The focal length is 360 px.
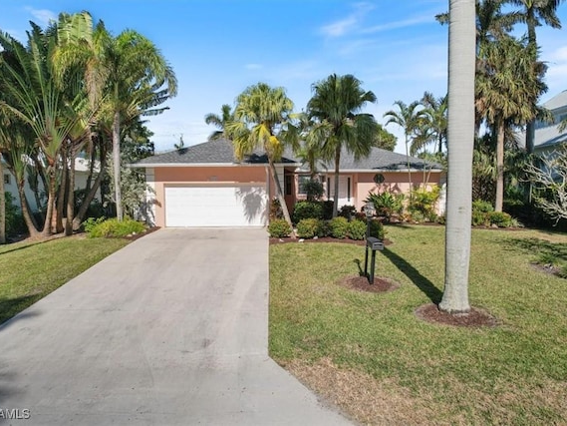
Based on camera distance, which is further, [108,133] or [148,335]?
[108,133]

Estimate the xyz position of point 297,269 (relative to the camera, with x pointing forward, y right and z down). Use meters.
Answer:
(8.87, 0.34, 1.39)

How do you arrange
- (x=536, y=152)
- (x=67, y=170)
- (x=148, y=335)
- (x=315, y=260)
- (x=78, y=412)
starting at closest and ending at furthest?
(x=78, y=412), (x=148, y=335), (x=315, y=260), (x=67, y=170), (x=536, y=152)

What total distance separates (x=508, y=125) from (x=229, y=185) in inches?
516

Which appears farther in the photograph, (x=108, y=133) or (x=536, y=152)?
(x=536, y=152)

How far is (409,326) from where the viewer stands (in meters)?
5.44

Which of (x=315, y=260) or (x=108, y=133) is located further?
(x=108, y=133)

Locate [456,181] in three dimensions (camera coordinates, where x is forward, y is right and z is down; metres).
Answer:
(5.45, 2.60, -0.48)

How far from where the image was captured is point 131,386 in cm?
400

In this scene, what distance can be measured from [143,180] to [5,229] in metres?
5.19

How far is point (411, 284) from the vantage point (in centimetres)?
752

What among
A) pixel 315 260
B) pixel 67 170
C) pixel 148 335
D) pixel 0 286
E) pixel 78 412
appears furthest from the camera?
pixel 67 170

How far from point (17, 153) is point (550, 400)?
15.7m

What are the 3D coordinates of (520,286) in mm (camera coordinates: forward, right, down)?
(7278, 4742, 1475)

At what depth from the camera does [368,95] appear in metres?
12.0

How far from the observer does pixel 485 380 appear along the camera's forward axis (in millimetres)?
3977

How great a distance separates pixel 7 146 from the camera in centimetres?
1196

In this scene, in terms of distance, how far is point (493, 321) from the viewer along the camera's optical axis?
18.2 ft

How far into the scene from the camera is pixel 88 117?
1269 centimetres

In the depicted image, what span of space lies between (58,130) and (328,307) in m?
11.5

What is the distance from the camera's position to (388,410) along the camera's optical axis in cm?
353

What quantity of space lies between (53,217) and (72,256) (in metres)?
5.00

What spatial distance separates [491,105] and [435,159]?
269 inches
